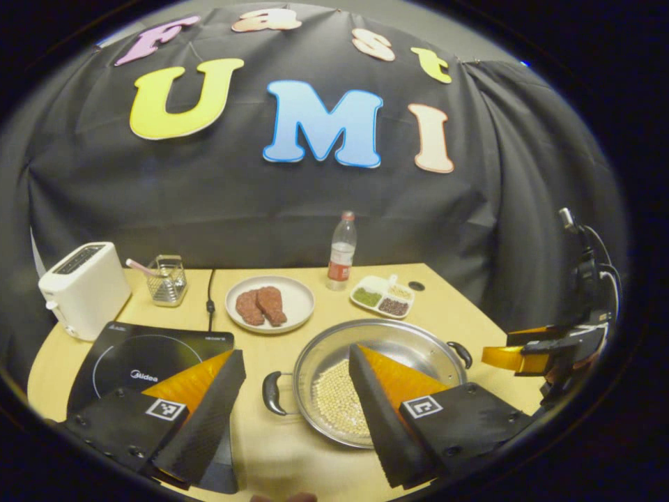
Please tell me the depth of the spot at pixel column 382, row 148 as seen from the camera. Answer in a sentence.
Along the camera's viewing axis, the spot at pixel column 382, row 148 is 65.1 cm out.
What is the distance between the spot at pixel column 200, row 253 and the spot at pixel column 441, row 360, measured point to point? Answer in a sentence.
The distance of the spot at pixel column 200, row 253 from the spot at pixel column 441, row 360 is about 72.0 cm.
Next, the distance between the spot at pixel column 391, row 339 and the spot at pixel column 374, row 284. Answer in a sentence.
The real-world distance between the spot at pixel column 391, row 339 and the spot at pixel column 374, row 284 is approximately 26.5 cm.
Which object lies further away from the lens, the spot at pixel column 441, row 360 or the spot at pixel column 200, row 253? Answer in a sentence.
For the spot at pixel column 441, row 360 versus the spot at pixel column 200, row 253, the deeper object is the spot at pixel column 200, row 253.
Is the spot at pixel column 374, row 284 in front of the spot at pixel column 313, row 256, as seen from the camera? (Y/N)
Y.
